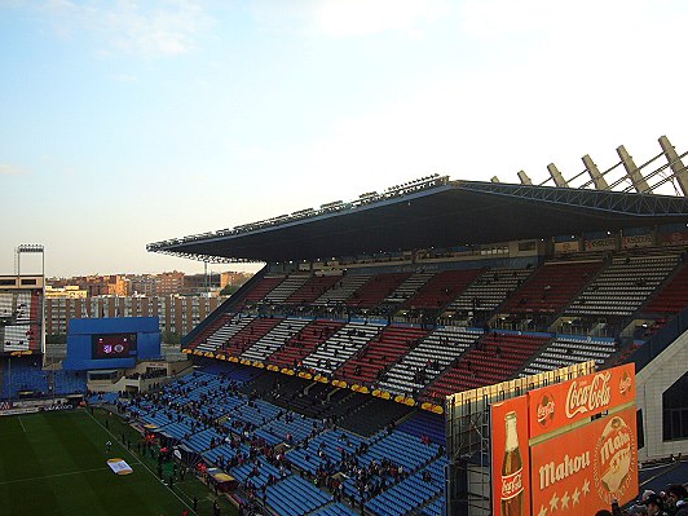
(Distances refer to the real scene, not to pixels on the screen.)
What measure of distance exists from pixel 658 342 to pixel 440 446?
34.0 ft

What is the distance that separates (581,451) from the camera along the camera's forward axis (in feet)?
53.1

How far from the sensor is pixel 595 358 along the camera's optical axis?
1024 inches

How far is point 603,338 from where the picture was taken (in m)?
27.3

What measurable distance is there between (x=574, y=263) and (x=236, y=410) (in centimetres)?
2420

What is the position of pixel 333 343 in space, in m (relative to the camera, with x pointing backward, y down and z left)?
(-43.71, 5.91, 0.75)

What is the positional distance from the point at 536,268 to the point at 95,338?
136 ft

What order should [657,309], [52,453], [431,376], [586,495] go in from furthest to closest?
[52,453], [431,376], [657,309], [586,495]

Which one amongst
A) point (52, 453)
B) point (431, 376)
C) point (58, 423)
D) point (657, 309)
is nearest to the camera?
point (657, 309)

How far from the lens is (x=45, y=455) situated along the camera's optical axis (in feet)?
123

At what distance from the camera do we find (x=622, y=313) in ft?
93.3

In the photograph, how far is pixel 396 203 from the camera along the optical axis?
103ft

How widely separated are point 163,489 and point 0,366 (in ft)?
127

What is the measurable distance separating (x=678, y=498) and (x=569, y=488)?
6.46 metres

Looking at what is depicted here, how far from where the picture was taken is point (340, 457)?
1222 inches

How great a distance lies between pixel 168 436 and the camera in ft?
128

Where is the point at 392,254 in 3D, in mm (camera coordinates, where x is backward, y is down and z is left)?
(-52173, -318, -4021)

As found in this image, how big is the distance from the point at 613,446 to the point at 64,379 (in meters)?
54.5

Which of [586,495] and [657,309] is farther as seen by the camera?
[657,309]

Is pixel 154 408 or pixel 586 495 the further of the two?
pixel 154 408

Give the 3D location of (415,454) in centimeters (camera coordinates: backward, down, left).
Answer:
(-2821, 880, -322)

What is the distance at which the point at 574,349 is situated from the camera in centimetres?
2782
